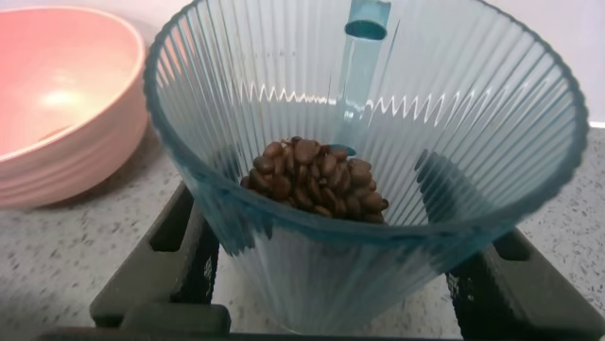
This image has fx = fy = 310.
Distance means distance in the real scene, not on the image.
Input: Can you measure point 37,198 to point 81,134? Roughly is fine.
Output: Approximately 5 centimetres.
Input: Can you measure point 512,250 to point 298,119? Roughly is fine.
Output: Approximately 10 centimetres.
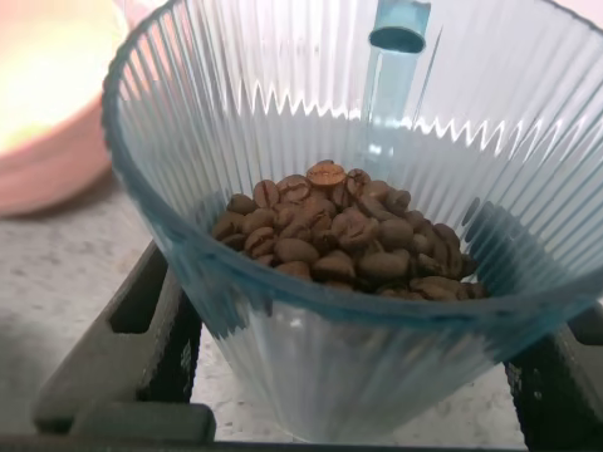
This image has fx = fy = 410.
Input: Can you measure point 108,181 to point 548,166? Roughly is fine.
Output: Approximately 23 centimetres.
Input: Can you measure point 53,180 to point 436,134? Roughly is fine.
Output: Approximately 17 centimetres.
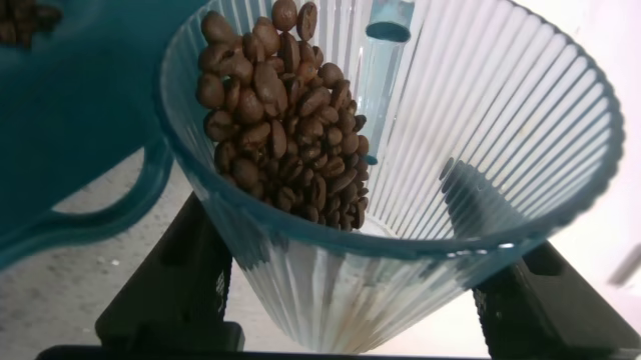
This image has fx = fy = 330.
Input: Can you measure point 17,71 to point 26,207? Roughly is fine.
Output: Approximately 7 centimetres.
Input: Can you measure point 148,126 to point 50,282? Roughly is fine.
Output: Approximately 12 centimetres.
